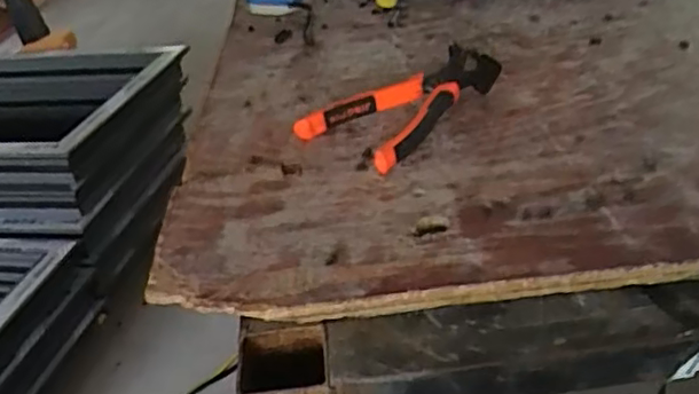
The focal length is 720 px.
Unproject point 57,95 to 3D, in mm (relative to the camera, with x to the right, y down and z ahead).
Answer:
(-695, -242, 1716)

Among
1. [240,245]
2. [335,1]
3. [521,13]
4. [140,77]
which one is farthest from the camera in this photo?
[140,77]

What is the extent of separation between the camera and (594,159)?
0.484 meters

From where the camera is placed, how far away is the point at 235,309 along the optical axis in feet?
1.324

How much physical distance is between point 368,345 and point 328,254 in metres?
0.064

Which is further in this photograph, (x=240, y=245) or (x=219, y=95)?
(x=219, y=95)

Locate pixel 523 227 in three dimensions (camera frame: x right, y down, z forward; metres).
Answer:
(0.104, 0.018, 0.431)

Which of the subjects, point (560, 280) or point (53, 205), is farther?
point (53, 205)

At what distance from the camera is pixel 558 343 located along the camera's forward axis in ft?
1.223

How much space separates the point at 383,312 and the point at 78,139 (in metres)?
1.026

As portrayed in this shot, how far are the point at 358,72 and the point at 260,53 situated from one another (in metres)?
0.133

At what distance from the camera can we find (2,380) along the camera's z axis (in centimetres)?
113.0

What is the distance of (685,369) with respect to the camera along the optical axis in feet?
1.240

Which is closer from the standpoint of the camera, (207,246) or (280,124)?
(207,246)

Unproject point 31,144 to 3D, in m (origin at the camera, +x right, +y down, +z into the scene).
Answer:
(-0.555, -0.091, 1.256)

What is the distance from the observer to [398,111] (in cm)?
58.4

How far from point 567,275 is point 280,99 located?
34.1 centimetres

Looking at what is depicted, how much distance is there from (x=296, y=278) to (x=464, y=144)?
183mm

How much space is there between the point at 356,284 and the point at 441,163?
0.467 ft

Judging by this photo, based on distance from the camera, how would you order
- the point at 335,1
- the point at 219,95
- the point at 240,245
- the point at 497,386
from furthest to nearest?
the point at 335,1, the point at 219,95, the point at 240,245, the point at 497,386

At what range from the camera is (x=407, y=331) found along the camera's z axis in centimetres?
39.4

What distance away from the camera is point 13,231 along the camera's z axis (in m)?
1.375

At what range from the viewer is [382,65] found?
0.708 m
